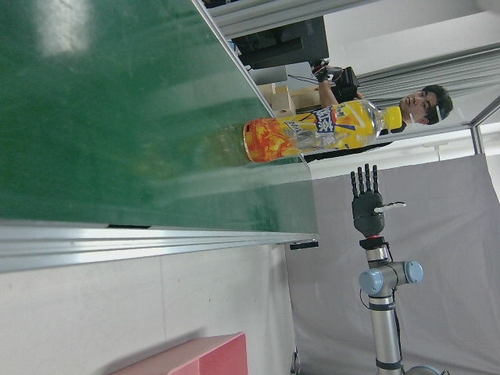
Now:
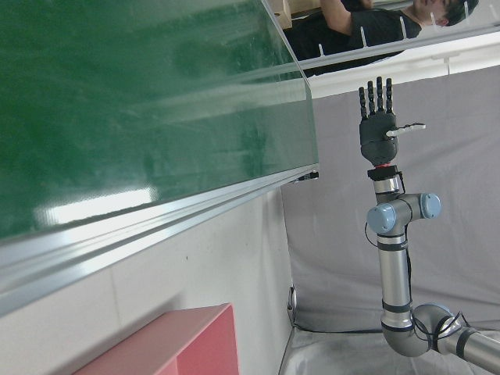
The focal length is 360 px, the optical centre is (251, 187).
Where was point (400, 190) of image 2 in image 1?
[388, 258]
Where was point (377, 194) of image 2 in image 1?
[369, 262]
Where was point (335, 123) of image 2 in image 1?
[333, 201]
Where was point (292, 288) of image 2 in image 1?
[295, 354]
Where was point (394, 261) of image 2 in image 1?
[383, 320]
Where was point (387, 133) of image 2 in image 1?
[375, 210]
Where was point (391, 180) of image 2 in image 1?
[380, 250]
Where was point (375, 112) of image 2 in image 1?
[364, 192]
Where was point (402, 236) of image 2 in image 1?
[390, 297]
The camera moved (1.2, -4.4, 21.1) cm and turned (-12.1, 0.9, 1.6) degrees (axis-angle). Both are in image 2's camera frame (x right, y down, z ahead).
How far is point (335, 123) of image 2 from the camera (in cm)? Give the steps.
Match in image 1: (333, 201)
Lens distortion: small
Corrected for the turn = (333, 201) rotated by (12.1, -0.9, -1.6) degrees = (328, 122)
Shift in x = 328 - 335 = -7 px, too small to triangulate
Estimated depth: about 150.3 cm
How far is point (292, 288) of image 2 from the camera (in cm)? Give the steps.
Match in image 1: (295, 354)
Lens distortion: small
Corrected for the turn = (295, 354) rotated by (12.1, -0.9, -1.6) degrees = (290, 267)
Shift in y = 267 - 288 = -21 px
Pixels from centre = 267 - 187 = 80 px
Depth = (focal length * move down - pixels from centre * move ahead) / shift = (360 * (-4.4) - 80 * 21.1) / (-21) = (-1584 - 1688) / (-21) = -3272 / (-21) = 155.8 cm
